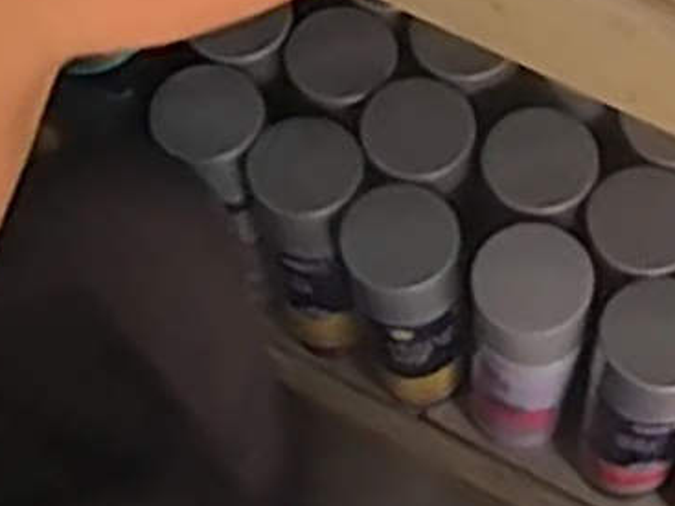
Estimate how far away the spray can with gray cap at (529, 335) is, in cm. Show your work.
Endpoints: (534, 222), (528, 448)
True span ≈ 13.0 cm
Span in the image = √((534 − 528)² + (448 − 222)²) = 226 px
Focal length ≈ 1390 px
Depth = focal length × true span ÷ span in the image = 1390 × 13.0 ÷ 226 = 80.0 cm
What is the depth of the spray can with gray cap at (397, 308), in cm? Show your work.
Endpoints: (380, 185), (446, 400)
True span ≈ 12.9 cm
Span in the image = √((446 − 380)² + (400 − 185)²) = 225 px
Depth = focal length × true span ÷ span in the image = 1390 × 12.9 ÷ 225 = 79.7 cm
